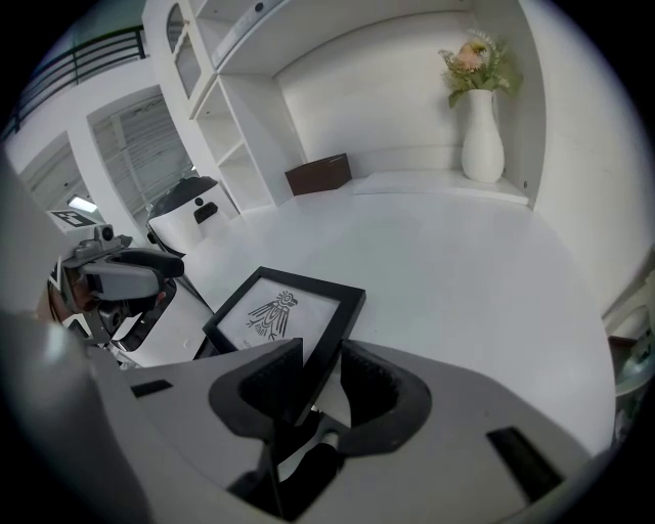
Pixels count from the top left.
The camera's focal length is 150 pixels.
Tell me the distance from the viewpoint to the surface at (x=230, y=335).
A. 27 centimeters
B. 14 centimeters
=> B. 14 centimeters
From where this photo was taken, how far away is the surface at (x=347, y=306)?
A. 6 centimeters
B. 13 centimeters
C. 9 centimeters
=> B. 13 centimeters
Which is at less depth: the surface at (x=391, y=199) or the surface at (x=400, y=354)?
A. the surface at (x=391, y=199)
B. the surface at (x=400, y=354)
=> B. the surface at (x=400, y=354)
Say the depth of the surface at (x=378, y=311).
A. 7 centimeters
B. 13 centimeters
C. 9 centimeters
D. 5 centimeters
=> B. 13 centimeters
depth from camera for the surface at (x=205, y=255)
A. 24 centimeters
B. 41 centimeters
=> B. 41 centimeters
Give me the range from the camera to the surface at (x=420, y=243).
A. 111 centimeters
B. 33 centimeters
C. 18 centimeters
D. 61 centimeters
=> C. 18 centimeters
